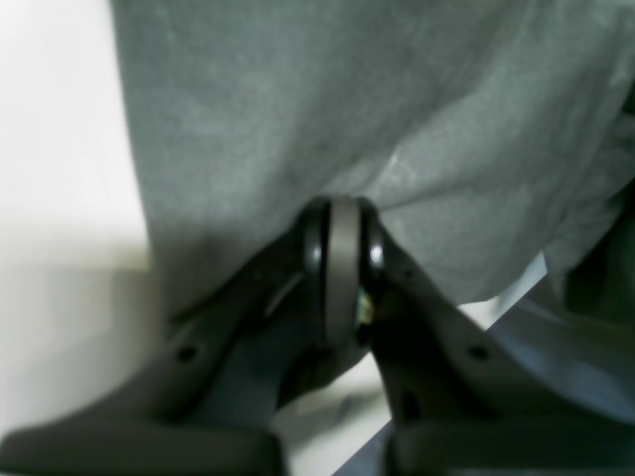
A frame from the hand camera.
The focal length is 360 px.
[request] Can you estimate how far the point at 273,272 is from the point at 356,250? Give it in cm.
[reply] Just about 2.3 centimeters.
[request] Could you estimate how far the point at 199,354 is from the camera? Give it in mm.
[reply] The depth is 65 millimeters.
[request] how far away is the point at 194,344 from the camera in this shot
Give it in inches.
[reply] Depth: 2.6 inches.
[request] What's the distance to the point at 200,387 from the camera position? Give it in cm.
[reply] Roughly 5.8 centimeters.
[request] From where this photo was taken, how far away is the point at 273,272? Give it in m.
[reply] Roughly 0.089 meters from the viewpoint.
